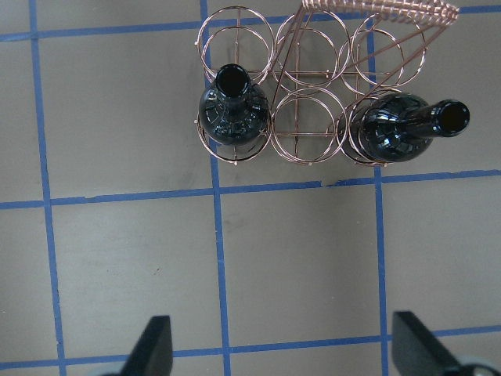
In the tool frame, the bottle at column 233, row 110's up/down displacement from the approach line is 11.2 centimeters up.
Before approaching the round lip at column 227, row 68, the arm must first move 3.1 centimeters left and 13.7 centimeters up.
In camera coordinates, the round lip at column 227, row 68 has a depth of 27.0 centimeters.
